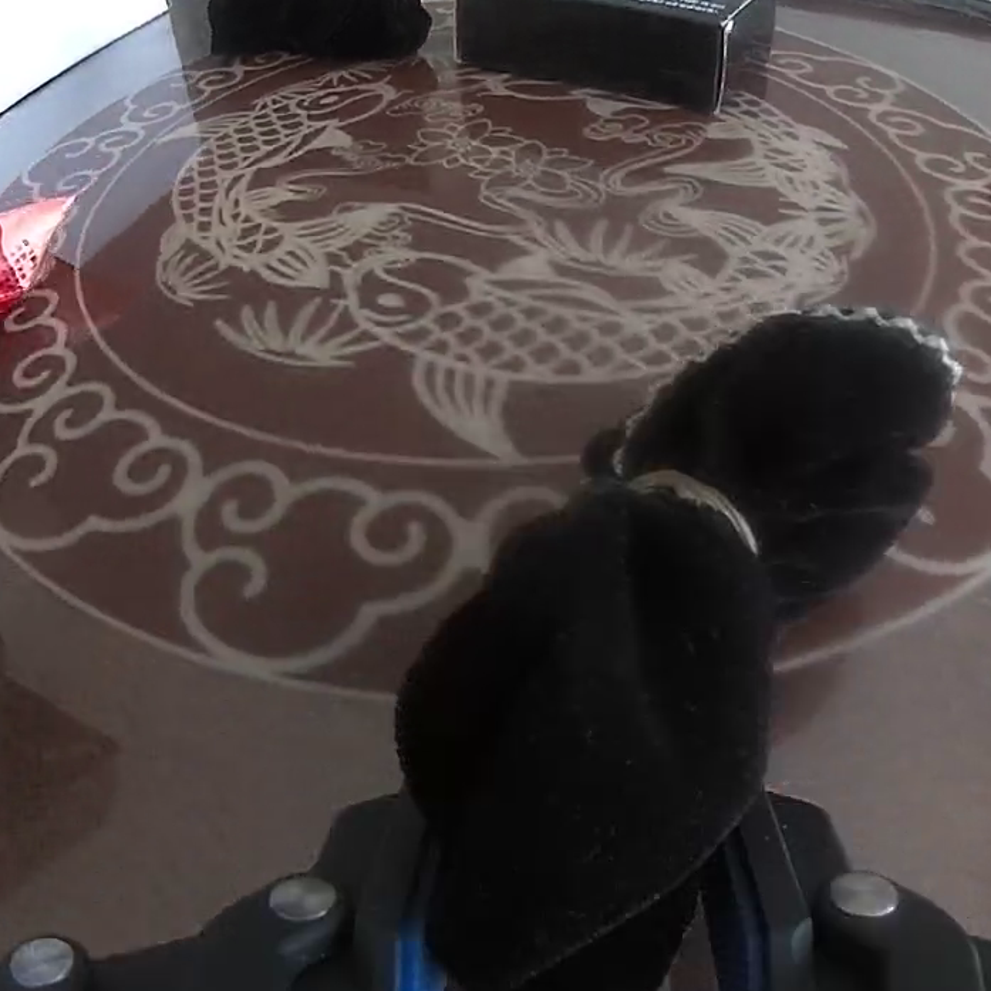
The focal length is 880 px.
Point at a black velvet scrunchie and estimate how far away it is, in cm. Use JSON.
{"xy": [585, 721], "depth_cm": 7.7}
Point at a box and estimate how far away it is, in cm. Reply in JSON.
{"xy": [631, 27], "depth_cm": 25.3}
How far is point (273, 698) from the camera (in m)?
0.135
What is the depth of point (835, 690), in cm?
13.5
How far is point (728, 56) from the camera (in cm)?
24.9
